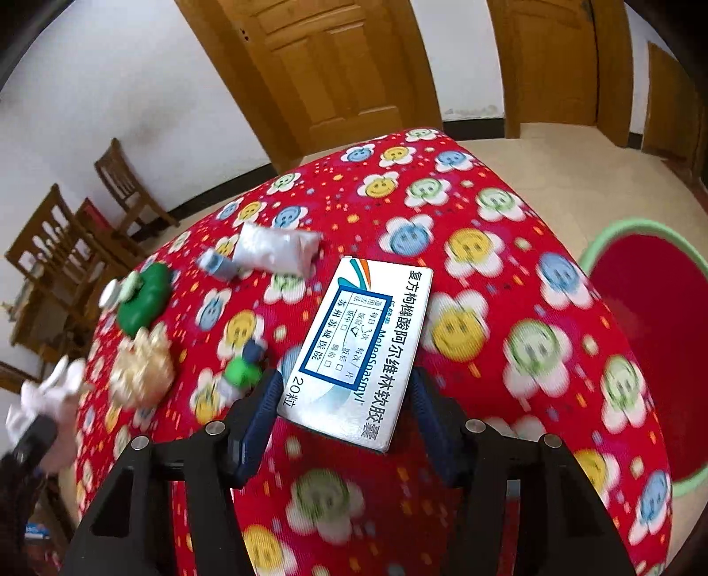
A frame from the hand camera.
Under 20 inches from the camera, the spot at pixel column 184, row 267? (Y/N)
Y
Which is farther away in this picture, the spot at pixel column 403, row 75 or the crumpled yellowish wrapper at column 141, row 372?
The spot at pixel column 403, row 75
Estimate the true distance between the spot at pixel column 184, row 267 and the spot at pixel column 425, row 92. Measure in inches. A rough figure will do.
52 inches
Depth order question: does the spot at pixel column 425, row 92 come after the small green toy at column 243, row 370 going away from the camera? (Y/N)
Y
